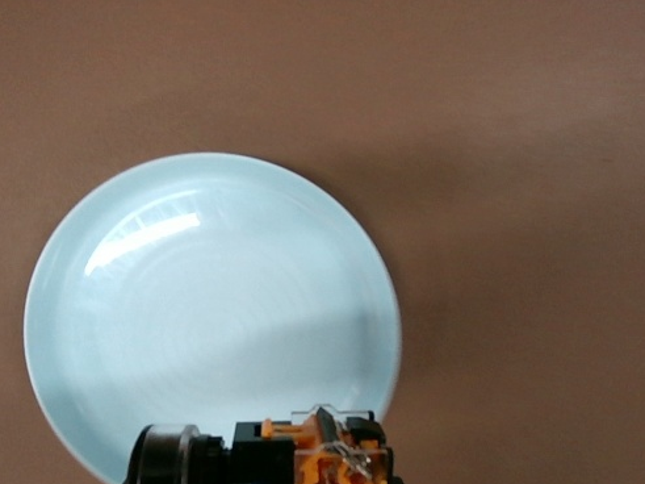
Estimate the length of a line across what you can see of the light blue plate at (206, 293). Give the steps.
Actual span ≈ 18.1 cm
Edges: (25, 352), (379, 259)
Span in the image = √((379 - 25)² + (352 - 259)²) = 366 px
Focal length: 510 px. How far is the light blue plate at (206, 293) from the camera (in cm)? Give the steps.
Distance = focal length · actual span / span in the image = 510 · 18.1 / 366 = 25.2 cm
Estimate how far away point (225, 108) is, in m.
0.25
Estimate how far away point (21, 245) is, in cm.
25.8
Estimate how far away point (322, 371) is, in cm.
27.4
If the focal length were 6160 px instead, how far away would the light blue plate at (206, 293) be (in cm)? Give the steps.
Distance = focal length · actual span / span in the image = 6160 · 18.1 / 366 = 304.6 cm
